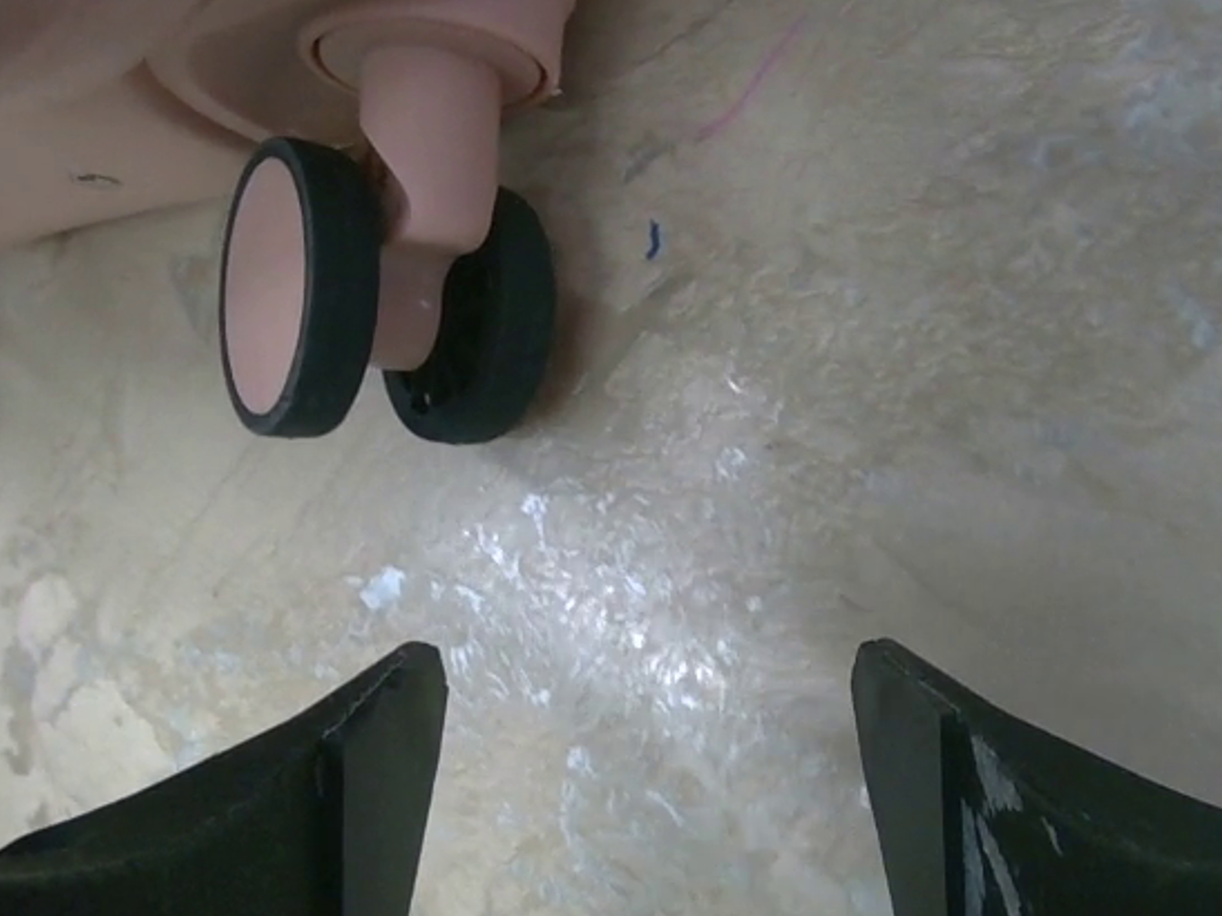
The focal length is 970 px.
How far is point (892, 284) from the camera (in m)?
0.162
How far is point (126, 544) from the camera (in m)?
0.296
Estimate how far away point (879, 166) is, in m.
0.164
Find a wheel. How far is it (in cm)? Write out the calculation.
Position in the image: (463, 398)
Opposite edges: (428, 439), (546, 245)
Apparent size = √((546 − 428)² + (439 − 245)²) = 227 px
Real size ≈ 4.7 cm
Depth = focal length × real size ÷ apparent size = 970 × 4.7 ÷ 227 = 20.1 cm
